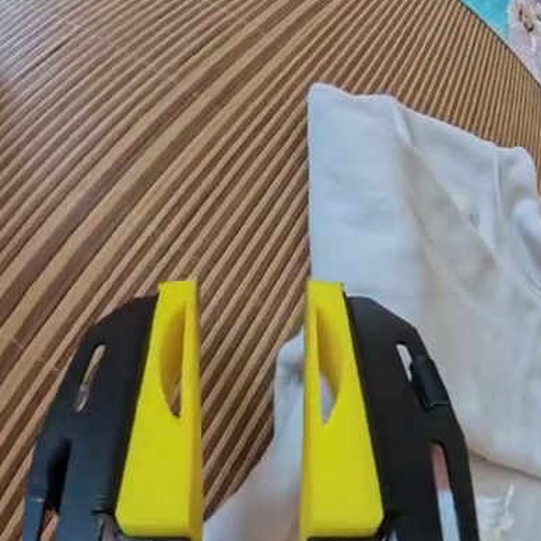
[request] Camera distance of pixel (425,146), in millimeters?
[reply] 277 mm
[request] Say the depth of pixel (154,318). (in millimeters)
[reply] 100 mm
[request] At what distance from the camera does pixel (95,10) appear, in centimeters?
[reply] 23.2 cm
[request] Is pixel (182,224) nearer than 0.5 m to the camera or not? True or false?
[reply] true
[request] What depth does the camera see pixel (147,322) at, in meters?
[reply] 0.098 m
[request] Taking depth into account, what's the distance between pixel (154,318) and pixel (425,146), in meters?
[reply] 0.254 m
